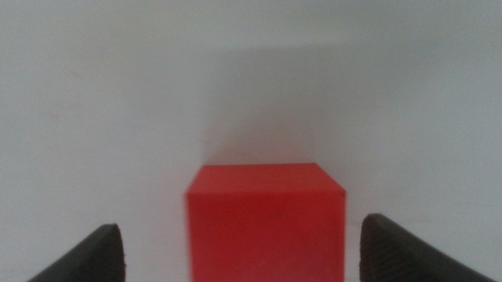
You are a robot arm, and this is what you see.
* **TCP delta to the red cube @ column 266, row 209:** Right: 6 millimeters, then up: 10 millimeters, then forward: 8 millimeters
